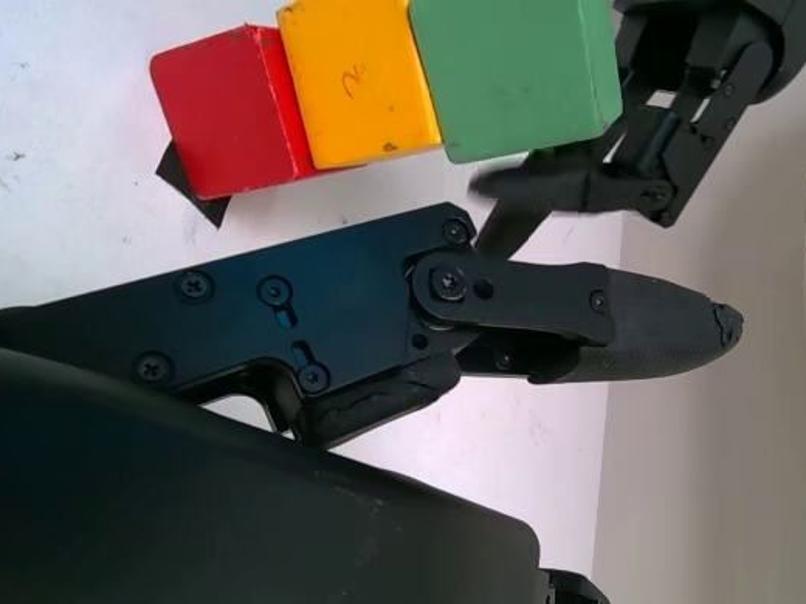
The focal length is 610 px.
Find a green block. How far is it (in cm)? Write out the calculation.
Position in the image: (521, 70)
Edges: (428, 82), (614, 60)
Apparent span = √((614 − 428)² + (82 − 60)²) = 187 px
Actual span ≈ 5.5 cm
Depth = focal length × actual span ÷ apparent span = 610 × 5.5 ÷ 187 = 17.9 cm
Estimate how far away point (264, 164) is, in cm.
20.3
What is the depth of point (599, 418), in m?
0.697
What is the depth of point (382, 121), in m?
0.187
